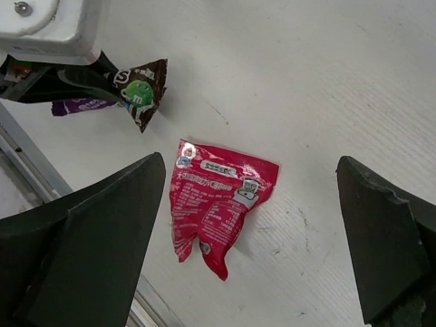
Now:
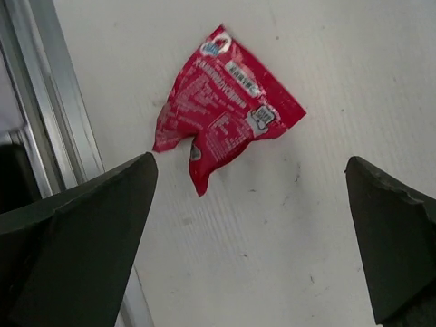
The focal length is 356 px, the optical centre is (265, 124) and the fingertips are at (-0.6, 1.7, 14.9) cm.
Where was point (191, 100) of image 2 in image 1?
[185, 207]
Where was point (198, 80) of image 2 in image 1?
[184, 189]
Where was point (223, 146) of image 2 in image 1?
[222, 229]
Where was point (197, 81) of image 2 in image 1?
[184, 191]
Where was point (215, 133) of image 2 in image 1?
[210, 223]
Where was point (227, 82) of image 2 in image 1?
[209, 178]
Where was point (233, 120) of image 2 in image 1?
[222, 205]
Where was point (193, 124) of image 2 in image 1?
[190, 225]
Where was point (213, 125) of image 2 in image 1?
[206, 218]
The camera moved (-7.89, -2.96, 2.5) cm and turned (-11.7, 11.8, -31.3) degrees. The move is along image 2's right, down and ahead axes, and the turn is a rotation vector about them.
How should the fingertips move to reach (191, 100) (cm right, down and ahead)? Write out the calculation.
Match in image 1: (185, 207)
Lens distortion: small
Corrected for the turn = (185, 207) rotated by (11.7, -11.8, 31.3) degrees = (93, 62)
Parallax in x = 93 - 191 = -98 px
Pixels from centre = 93 - 265 = -172 px
Depth = (focal length × move right - pixels from centre × move ahead) / parallax = (356 × (-7.89) - (-172) × 2.5) / (-98) = (-2808.84 - (-430)) / (-98) = -2378.84 / (-98) = 24.3 cm
Right of the camera = (x - centre x) × depth / focal length = (191 - 265) × 24.3 / 356 = -5.1 cm
Down from the camera = (y - centre y) × depth / focal length = (100 - 124) × 24.3 / 356 = -1.6 cm
From the fingertips = (right, down, depth) - fingertips = (-5.1, -1.6, 24.3) - (-0.6, 1.7, 14.9) = (-4.5, -3.3, 9.4) cm
Between the fingers? no
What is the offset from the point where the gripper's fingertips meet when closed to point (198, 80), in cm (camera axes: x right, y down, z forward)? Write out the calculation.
Match in image 1: (184, 189)
Lens distortion: small
Corrected for the turn = (184, 189) rotated by (11.7, -11.8, 31.3) degrees = (101, 45)
Parallax in x = 101 - 198 = -97 px
Pixels from centre = 101 - 265 = -164 px
Depth = (focal length × move right - pixels from centre × move ahead) / parallax = (356 × (-7.89) - (-164) × 2.5) / (-97) = (-2808.84 - (-410)) / (-97) = -2398.84 / (-97) = 24.7 cm
Right of the camera = (x - centre x) × depth / focal length = (198 - 265) × 24.7 / 356 = -4.6 cm
Down from the camera = (y - centre y) × depth / focal length = (80 - 124) × 24.7 / 356 = -3.1 cm
From the fingertips = (right, down, depth) - fingertips = (-4.6, -3.1, 24.7) - (-0.6, 1.7, 14.9) = (-4.0, -4.8, 9.8) cm
Between the fingers? no
